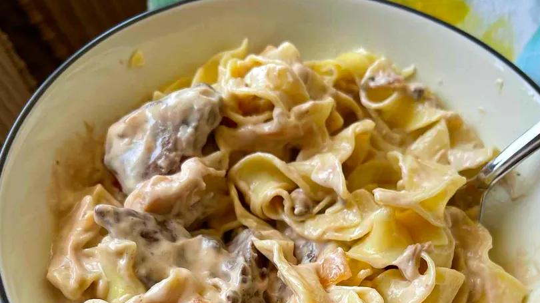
(1) What would you say the width of the meat chunk at <161, 244> is?
Solution: 20 millimetres.
(2) Guess how far the meat chunk at <161, 244> is from the lens.
Solution: 270 millimetres.
